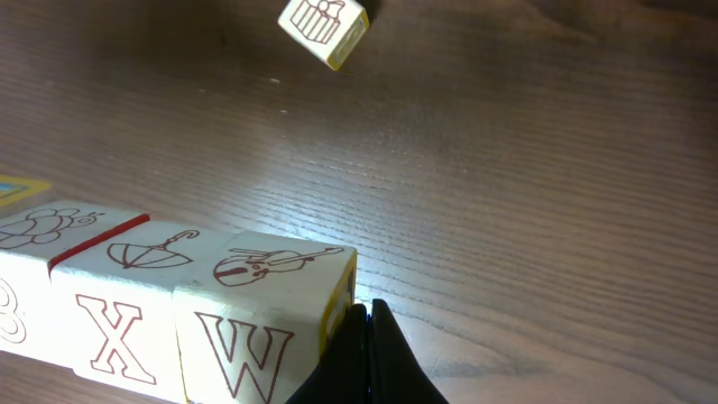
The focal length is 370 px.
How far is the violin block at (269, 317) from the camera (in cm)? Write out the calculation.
Actual span ≈ 3.7 cm
Endpoints: (176, 315), (340, 320)
Span in the image = √((340 − 176)² + (320 − 315)²) = 164 px
Depth = focal length × actual span / span in the image = 370 × 3.7 / 164 = 8.3 cm
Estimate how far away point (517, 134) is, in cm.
19.4
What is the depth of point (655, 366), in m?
0.203
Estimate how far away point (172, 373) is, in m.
0.086
